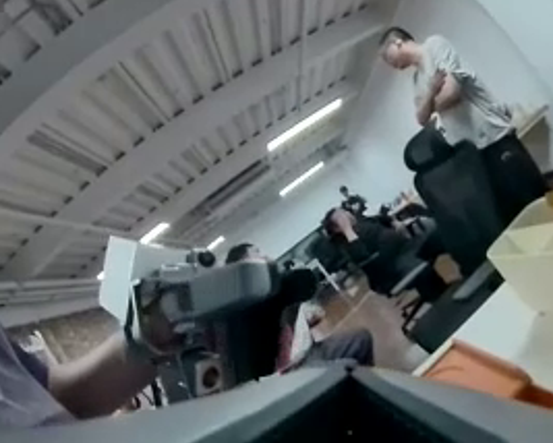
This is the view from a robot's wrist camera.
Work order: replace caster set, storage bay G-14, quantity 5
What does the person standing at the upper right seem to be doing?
Standing with arms folded, looking down
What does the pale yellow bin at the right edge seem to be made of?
Plastic
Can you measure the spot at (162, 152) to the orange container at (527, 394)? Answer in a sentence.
That's roughly 351 cm.
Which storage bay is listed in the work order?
G-14
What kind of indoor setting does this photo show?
An office or workshop
